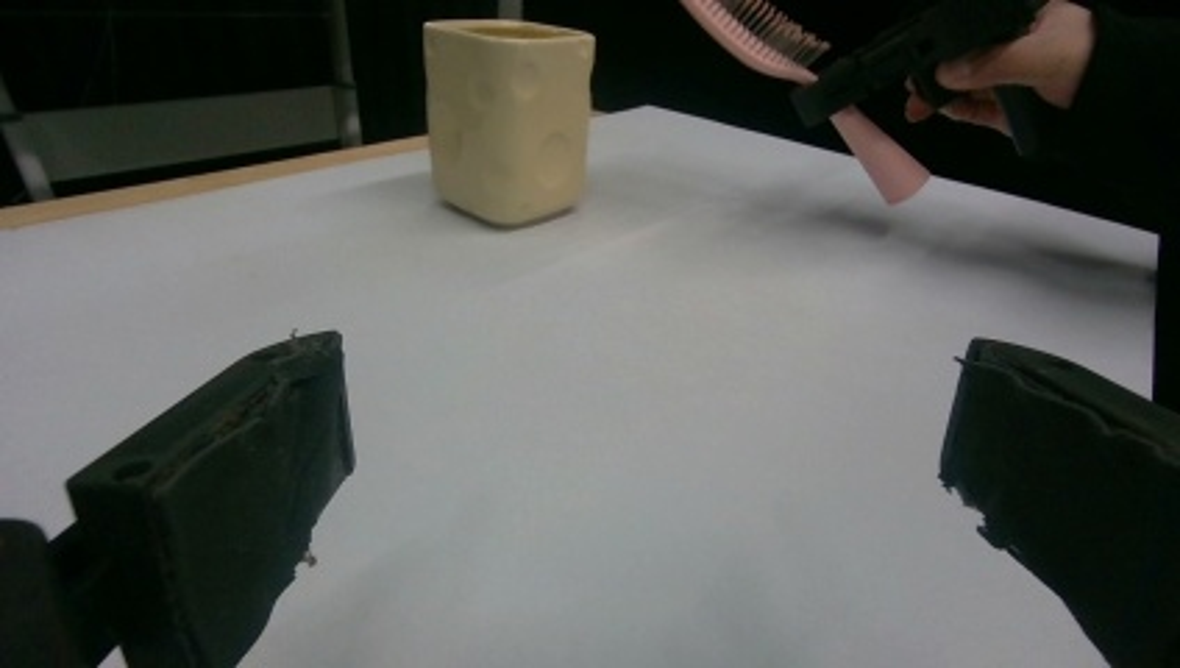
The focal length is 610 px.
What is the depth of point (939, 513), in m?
0.208
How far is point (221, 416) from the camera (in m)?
0.066
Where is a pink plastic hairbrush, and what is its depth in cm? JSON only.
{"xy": [761, 51], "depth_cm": 36.6}
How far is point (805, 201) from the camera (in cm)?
47.5
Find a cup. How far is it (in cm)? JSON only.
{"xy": [510, 68], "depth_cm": 32.5}
